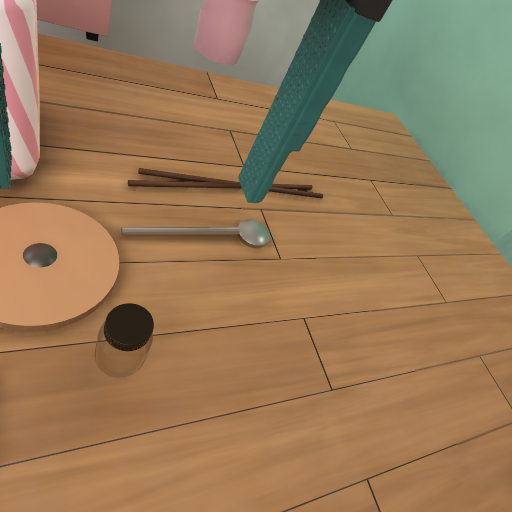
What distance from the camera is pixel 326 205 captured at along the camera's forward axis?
2.554ft

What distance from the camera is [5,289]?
0.423 metres

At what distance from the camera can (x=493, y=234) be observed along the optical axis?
39.47 inches

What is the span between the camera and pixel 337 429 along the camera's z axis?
0.494m

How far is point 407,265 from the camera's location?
0.763 m

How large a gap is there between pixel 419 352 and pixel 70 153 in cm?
64.3

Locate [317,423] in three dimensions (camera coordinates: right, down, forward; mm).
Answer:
(78, 213, 488)

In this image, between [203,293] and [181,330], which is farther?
[203,293]

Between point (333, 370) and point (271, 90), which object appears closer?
point (333, 370)

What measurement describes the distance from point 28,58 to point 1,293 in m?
0.252

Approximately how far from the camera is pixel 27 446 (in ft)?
1.188

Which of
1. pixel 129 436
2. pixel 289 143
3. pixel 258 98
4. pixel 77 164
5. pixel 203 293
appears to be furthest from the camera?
pixel 258 98

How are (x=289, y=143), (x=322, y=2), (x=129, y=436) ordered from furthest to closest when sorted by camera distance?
(x=129, y=436)
(x=289, y=143)
(x=322, y=2)

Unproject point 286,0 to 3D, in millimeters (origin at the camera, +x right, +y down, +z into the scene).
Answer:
(121, -1010, 1521)

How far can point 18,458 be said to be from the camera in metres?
0.354

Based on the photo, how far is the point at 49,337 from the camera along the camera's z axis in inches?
16.81

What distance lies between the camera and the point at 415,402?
1.863 ft

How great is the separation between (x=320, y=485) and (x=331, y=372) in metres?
0.144

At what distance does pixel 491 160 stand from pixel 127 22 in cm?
131.7

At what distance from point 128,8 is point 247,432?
59.43 inches

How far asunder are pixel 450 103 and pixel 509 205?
348 mm

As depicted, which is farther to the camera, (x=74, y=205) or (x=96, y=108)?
(x=96, y=108)

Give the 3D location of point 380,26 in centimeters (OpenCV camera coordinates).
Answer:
(43.0, -79.3, 132.9)
